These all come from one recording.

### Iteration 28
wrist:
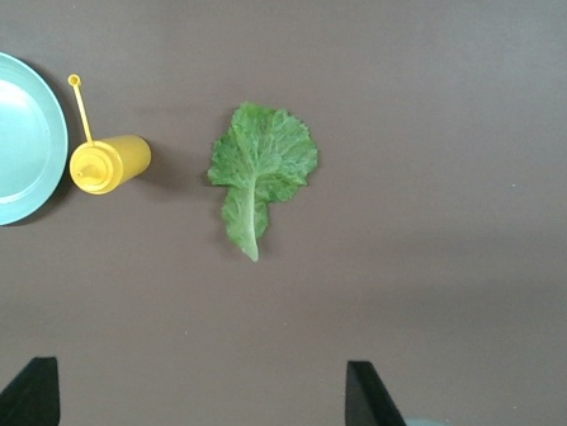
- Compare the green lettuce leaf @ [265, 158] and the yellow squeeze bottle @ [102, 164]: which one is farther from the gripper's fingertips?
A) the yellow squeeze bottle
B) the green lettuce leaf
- B

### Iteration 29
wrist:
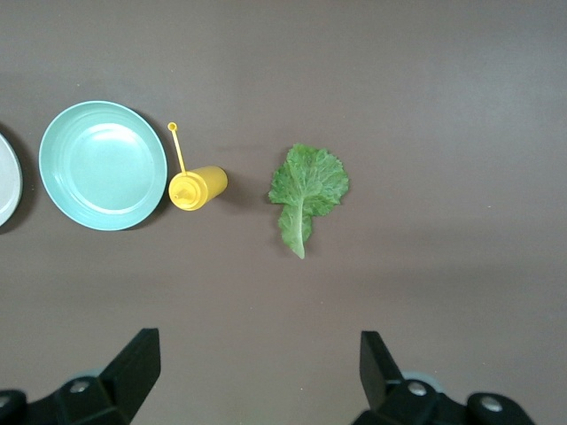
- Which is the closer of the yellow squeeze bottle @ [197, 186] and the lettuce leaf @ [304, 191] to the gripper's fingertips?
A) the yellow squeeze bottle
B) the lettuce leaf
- A
